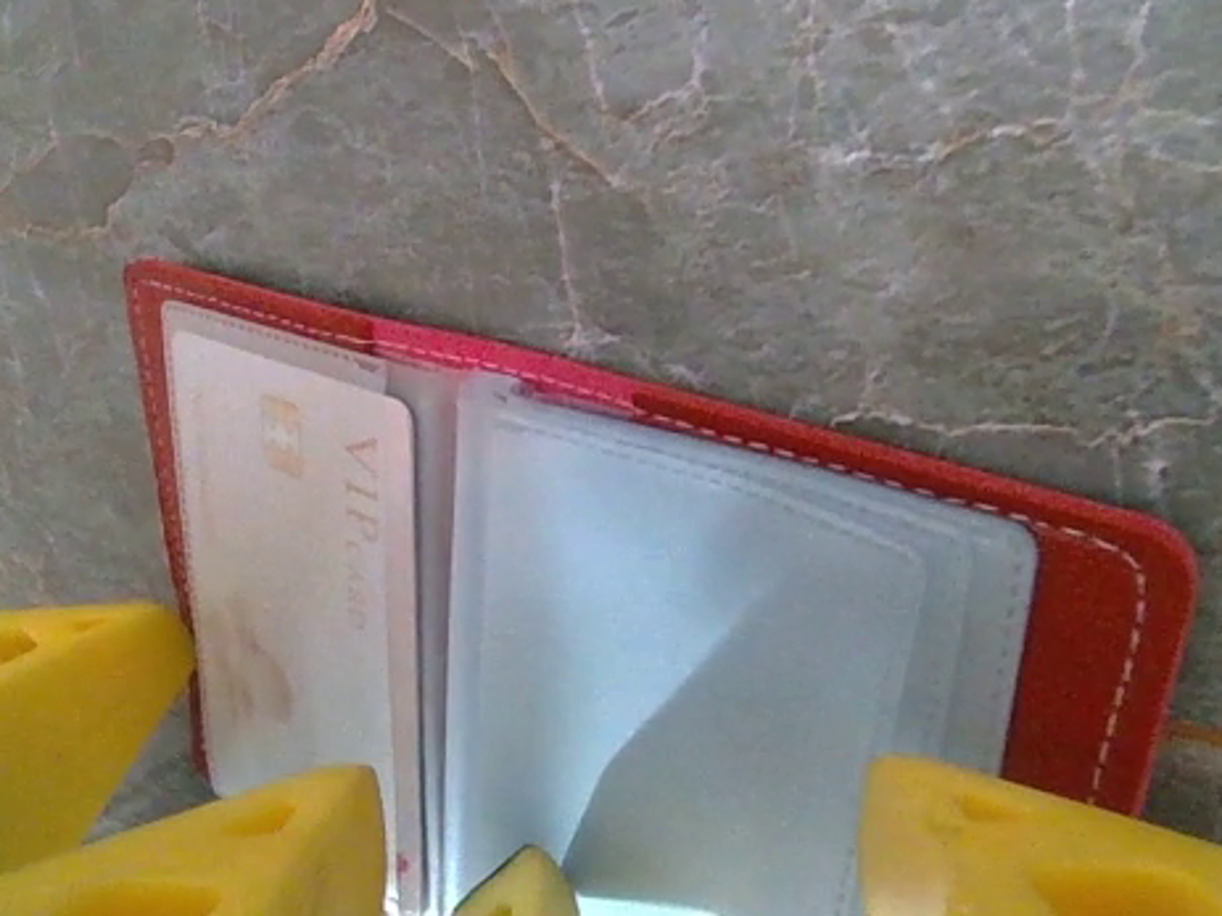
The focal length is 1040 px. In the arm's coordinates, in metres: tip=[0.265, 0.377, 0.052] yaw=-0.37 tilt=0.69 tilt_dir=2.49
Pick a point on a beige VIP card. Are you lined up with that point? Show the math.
Beige VIP card: pixel (294, 444)
Where the gripper would land if lowered vertically: (767, 683)
Offset right in the image ~ -0.078 m
Offset up in the image ~ 0.014 m
Image right, in the arm's axes = (cos(yaw), sin(yaw)) = (cos(-0.37), sin(-0.37)) = (0.932, -0.362)
Image up, in the arm's axes = (-sin(yaw), cos(yaw)) = (0.362, 0.932)
Move = offset right * image right + offset up * image up = -0.078 * (0.932, -0.362) + 0.014 * (0.362, 0.932) = (-0.068, 0.041) m
New position = tip + move = (0.265, 0.377) + (-0.068, 0.041) = (0.197, 0.418) m
Length of the move = sqrt((-0.068)**2 + 0.041**2) = 0.079 m
Lined up (within 0.02 m)? 0.079 >= 0.02, so no
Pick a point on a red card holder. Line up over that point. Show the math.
Red card holder: pixel (1115, 571)
Where the gripper would land if lowered vertically: (767, 683)
Offset right in the image ~ 0.033 m
Offset up in the image ~ 0.021 m
Image right, in the arm's axes = (cos(yaw), sin(yaw)) = (cos(-0.37), sin(-0.37)) = (0.932, -0.362)
Image up, in the arm's axes = (-sin(yaw), cos(yaw)) = (0.362, 0.932)
Move = offset right * image right + offset up * image up = 0.033 * (0.932, -0.362) + 0.021 * (0.362, 0.932) = (0.038, 0.008) m
New position = tip + move = (0.265, 0.377) + (0.038, 0.008) = (0.303, 0.385) m
Length of the move = sqrt(0.038**2 + 0.008**2) = 0.039 m
Lined up before moving (within 0.02 m)? 0.039 >= 0.02, so no
